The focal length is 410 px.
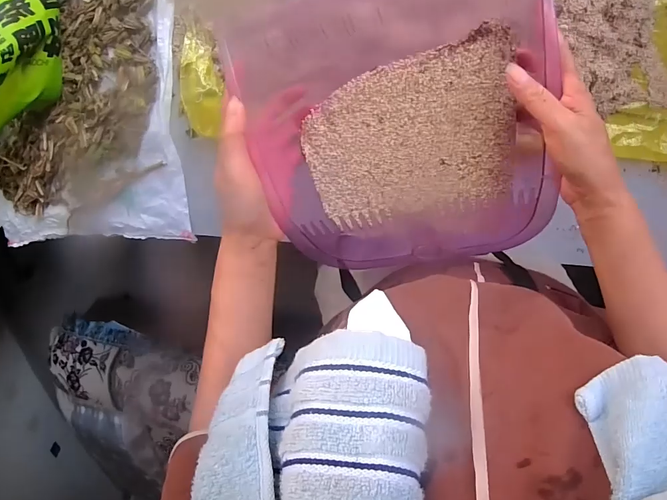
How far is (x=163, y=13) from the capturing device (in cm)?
41.0

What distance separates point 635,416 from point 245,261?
11.35 inches

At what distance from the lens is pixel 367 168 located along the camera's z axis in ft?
1.191

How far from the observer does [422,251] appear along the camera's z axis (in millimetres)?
362

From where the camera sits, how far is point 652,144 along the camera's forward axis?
0.390 metres

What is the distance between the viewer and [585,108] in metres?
0.226

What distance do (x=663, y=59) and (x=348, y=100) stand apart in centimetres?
40.5

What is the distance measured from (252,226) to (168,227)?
12.53 inches

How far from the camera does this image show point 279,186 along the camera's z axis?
0.351m

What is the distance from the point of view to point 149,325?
4.341 ft

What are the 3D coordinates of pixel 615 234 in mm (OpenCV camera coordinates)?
(196, -12, 238)

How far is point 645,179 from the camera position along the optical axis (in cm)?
42.7

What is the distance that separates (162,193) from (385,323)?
17.30 inches

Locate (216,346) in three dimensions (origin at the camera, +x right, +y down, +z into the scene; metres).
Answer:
(-0.103, 0.080, 0.333)

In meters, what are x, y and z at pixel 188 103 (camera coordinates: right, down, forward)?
(-0.180, -0.171, 0.447)

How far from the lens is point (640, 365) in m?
0.137
